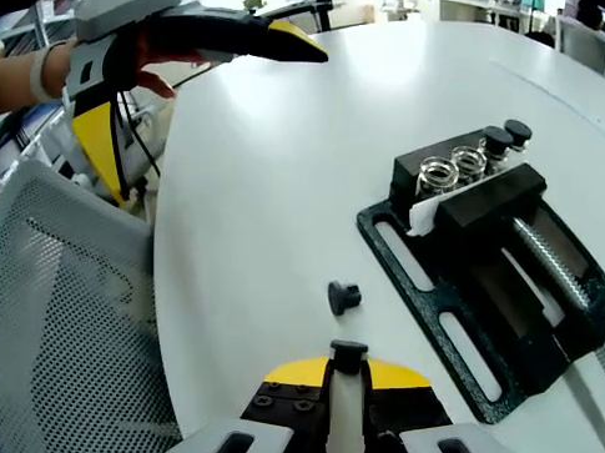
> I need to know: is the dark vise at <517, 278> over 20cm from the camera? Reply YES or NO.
NO
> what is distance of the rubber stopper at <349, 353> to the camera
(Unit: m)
0.115
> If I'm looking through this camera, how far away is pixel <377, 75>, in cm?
32.9
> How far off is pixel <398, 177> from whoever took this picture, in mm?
147
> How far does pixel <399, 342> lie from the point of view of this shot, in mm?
122
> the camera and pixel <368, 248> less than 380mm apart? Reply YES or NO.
YES
